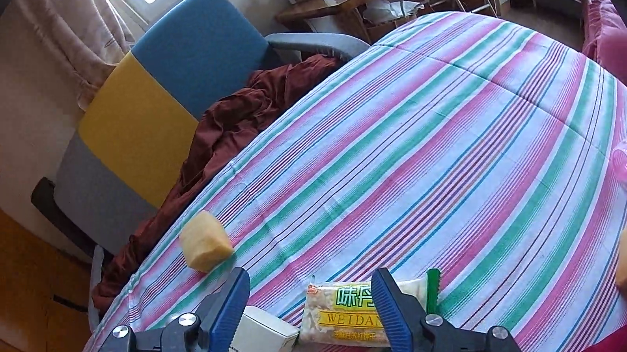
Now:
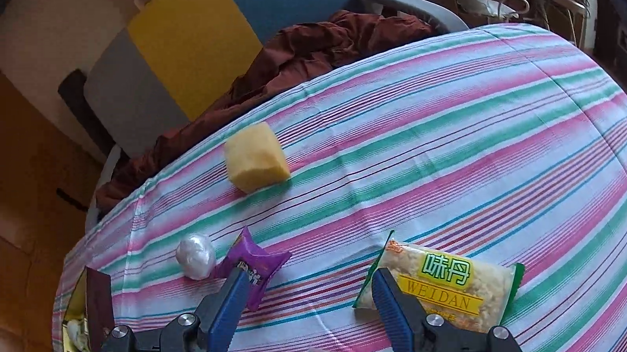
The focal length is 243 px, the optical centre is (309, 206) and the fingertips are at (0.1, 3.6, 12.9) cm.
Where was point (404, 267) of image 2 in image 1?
[323, 304]
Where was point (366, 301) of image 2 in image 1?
[304, 338]
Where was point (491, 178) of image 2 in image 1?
[395, 197]
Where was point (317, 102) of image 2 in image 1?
[243, 177]
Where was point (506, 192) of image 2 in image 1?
[412, 204]
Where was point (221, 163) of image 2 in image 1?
[183, 251]
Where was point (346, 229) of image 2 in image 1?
[281, 283]
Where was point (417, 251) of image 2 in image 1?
[330, 288]
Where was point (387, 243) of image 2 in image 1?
[308, 287]
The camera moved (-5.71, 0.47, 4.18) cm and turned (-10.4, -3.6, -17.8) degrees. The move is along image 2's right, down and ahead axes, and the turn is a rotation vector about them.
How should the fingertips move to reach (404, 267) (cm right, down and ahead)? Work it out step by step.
Same point in image 1: (323, 304)
Lens distortion: too large to triangulate
Depth ≈ 14.2 cm
Right of the camera ≈ 6.0 cm
Down from the camera ≈ 3.9 cm
Offset = (right, down, depth) - fingertips = (6.0, 3.9, 14.2) - (0.1, 3.6, 12.9) = (5.9, 0.3, 1.3) cm
Between the fingers? no
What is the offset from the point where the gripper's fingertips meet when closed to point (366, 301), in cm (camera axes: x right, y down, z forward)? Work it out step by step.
Same point in image 1: (304, 338)
Lens distortion: too large to triangulate
Depth ≈ 14.8 cm
Right of the camera ≈ 3.7 cm
Down from the camera ≈ 6.3 cm
Offset = (right, down, depth) - fingertips = (3.7, 6.3, 14.8) - (0.1, 3.6, 12.9) = (3.6, 2.7, 1.9) cm
Between the fingers? no
